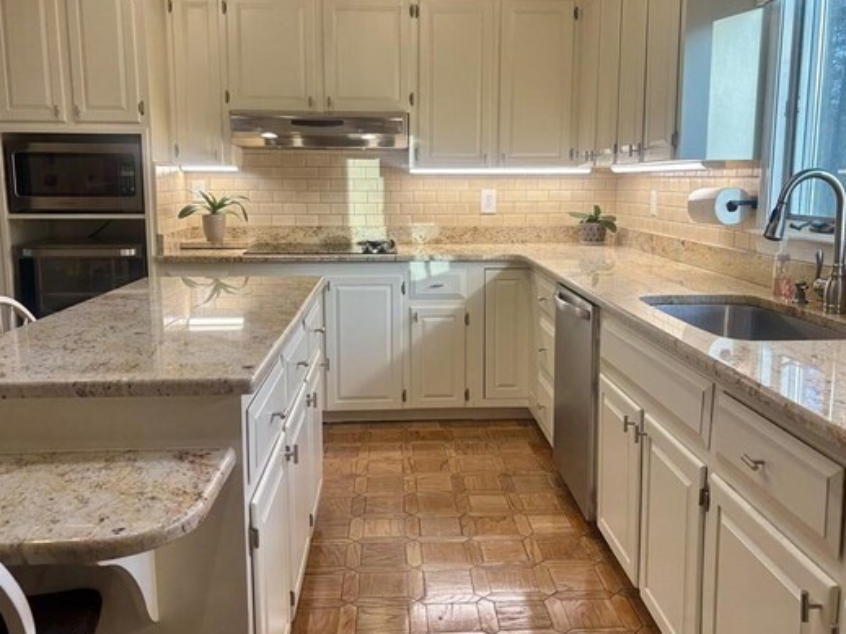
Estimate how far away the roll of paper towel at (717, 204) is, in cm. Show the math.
Edges: (686, 206), (756, 206)
Real size ≈ 26.0 cm
Size in the image = 756 - 686 = 70 px
Focal length ≈ 700 px
Distance from the camera = focal length * real size / size in the image = 700 * 26.0 / 70 = 260.0 cm
